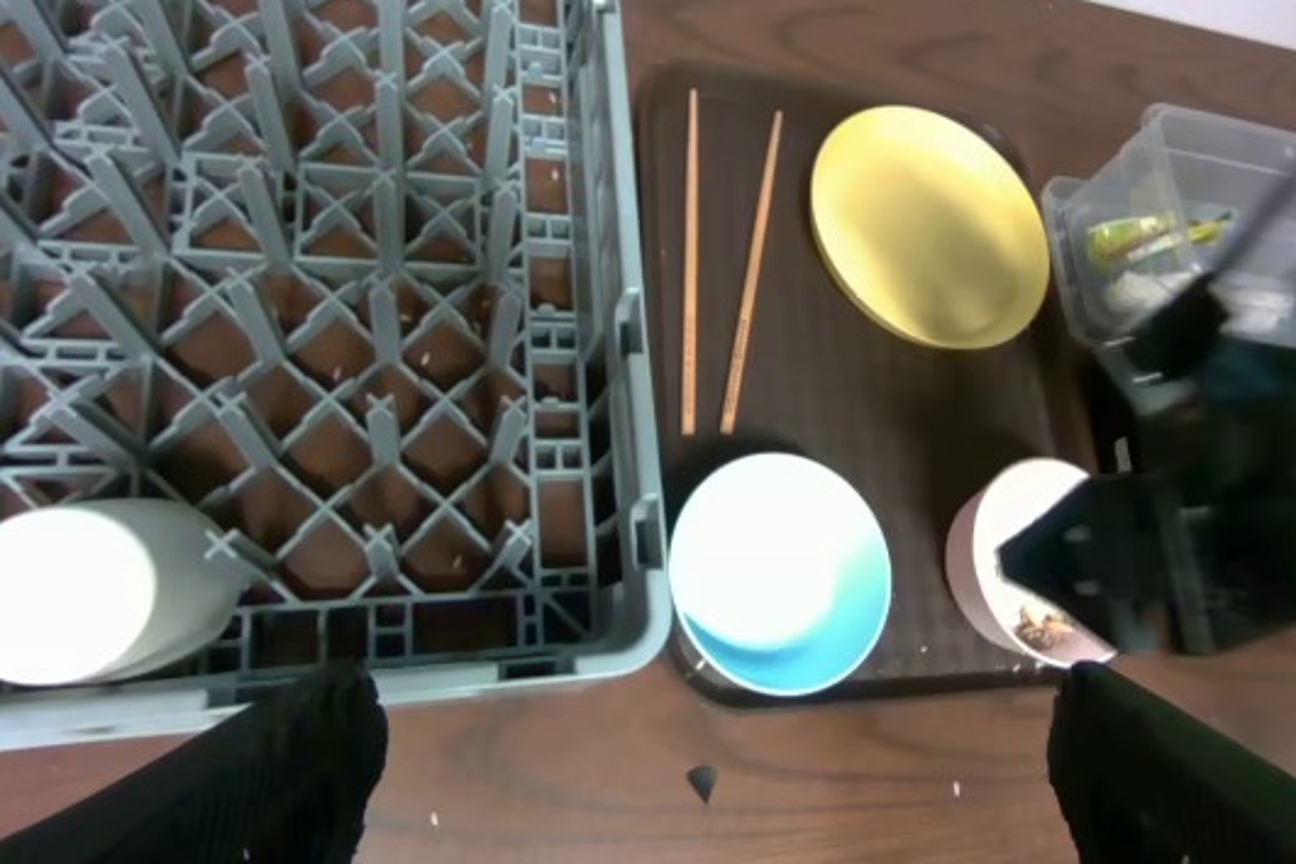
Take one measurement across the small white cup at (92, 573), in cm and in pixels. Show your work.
Actual size ~ 6.0 cm
Endpoints: (86, 501), (102, 681)
Size in pixels = sqrt((102 - 86)**2 + (681 - 501)**2) = 181 px
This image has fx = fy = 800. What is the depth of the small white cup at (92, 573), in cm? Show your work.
Depth = focal length * actual size / size in pixels = 800 * 6.0 / 181 = 26.5 cm
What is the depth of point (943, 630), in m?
0.466
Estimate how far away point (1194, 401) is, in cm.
29.2
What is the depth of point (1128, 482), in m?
0.290
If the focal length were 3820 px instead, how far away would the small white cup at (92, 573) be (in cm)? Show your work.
Depth = focal length * actual size / size in pixels = 3820 * 6.0 / 181 = 126.6 cm
